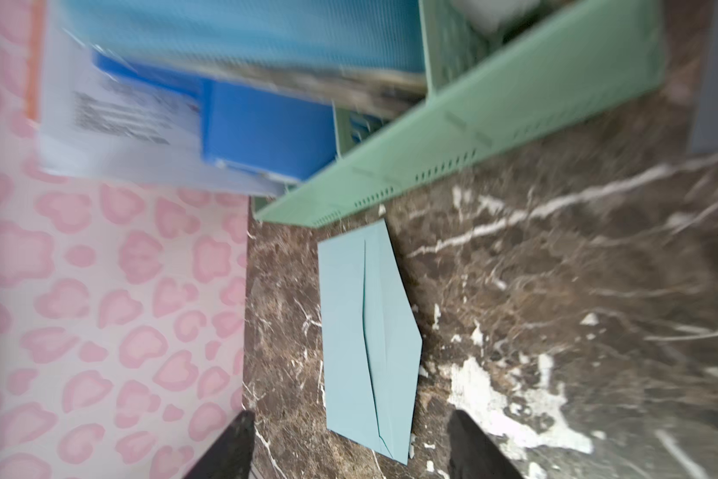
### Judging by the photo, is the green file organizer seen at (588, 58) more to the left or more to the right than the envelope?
Right.

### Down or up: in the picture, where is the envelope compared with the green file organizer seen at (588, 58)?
Down.

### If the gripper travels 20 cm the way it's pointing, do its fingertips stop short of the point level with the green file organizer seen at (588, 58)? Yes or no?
No.

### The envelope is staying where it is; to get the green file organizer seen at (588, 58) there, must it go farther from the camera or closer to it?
Farther.

